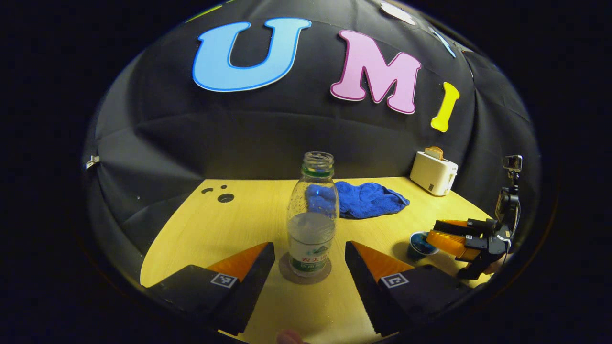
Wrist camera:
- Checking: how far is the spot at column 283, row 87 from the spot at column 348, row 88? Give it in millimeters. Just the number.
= 171
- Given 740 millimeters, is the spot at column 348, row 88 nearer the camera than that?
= yes
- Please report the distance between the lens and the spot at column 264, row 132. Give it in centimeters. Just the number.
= 37.6
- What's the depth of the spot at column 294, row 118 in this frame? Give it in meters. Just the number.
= 0.366
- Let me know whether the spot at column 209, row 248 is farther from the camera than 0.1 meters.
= yes
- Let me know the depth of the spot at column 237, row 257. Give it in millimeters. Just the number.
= 105
